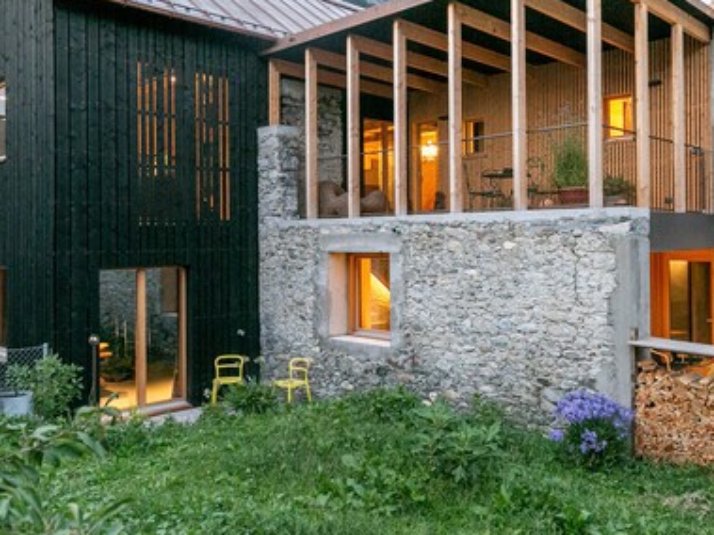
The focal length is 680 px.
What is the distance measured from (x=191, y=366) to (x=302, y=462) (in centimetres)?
443

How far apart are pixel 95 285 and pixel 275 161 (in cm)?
324

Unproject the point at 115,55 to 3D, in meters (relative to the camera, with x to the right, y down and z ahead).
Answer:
(-3.40, -3.05, 9.71)

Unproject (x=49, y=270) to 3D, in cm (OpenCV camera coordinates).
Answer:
(-394, -2, 927)

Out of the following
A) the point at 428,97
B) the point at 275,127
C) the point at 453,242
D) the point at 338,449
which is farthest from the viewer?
the point at 428,97

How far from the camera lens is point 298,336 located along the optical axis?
10887 mm

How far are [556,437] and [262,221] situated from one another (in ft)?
19.6

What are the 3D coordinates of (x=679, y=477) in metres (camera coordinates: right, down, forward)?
(3.09, 1.98, 6.46)

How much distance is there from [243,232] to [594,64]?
6.11 m

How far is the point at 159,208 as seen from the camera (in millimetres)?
10179

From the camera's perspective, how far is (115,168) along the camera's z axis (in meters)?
9.74

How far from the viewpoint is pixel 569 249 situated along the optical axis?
767 centimetres

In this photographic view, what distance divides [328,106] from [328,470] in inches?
294

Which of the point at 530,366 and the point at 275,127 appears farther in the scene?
the point at 275,127

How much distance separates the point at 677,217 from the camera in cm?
862

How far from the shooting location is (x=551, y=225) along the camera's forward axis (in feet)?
25.6

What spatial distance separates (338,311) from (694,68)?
6.63 metres

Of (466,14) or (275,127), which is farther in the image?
(275,127)

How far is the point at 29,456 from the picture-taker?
1923 millimetres

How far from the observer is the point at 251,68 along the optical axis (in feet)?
36.4

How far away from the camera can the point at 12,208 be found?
10253 millimetres

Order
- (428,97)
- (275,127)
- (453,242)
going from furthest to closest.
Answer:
(428,97) → (275,127) → (453,242)

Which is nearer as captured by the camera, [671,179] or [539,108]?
[671,179]
